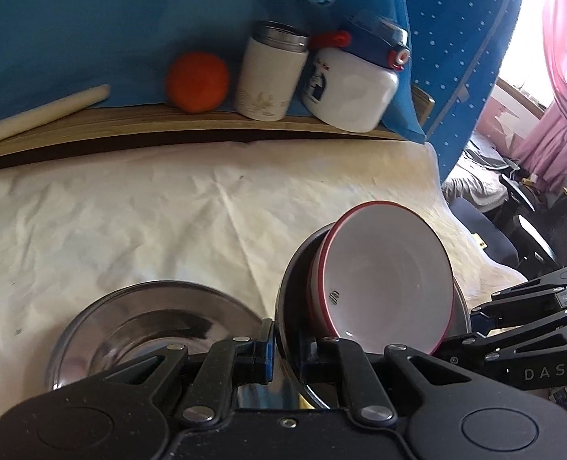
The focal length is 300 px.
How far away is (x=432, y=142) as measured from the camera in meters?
0.580

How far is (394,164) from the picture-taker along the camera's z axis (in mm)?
434

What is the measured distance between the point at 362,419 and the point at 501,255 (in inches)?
51.97

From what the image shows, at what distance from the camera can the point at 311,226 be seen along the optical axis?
33.1 centimetres

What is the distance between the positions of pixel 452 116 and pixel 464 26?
0.657 ft

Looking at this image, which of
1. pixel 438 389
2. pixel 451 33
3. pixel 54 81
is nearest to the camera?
pixel 438 389

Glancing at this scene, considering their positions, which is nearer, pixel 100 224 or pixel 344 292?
pixel 344 292

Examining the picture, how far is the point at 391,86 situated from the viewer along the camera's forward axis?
33.3cm

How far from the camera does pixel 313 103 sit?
1.198 ft

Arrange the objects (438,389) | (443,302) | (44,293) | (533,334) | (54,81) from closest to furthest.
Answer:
(438,389)
(533,334)
(443,302)
(44,293)
(54,81)

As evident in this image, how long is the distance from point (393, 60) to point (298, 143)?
0.170 meters

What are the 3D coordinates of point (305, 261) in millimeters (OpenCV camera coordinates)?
(10, 15, 144)

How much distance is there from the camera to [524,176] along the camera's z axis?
1747 mm

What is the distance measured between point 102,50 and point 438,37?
0.524 metres

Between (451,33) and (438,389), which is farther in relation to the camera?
(451,33)

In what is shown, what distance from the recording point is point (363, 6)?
301 millimetres

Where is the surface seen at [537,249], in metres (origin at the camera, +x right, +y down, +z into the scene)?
(0.739, 0.039, 0.657)

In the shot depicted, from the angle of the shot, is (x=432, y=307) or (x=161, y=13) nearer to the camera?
(x=432, y=307)

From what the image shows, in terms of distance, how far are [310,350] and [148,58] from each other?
33.6cm

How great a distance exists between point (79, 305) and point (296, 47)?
1.040 feet

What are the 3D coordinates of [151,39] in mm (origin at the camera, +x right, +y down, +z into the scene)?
(-143, -211, 262)

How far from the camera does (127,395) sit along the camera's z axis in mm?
59

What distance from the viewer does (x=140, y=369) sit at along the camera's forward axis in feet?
0.252
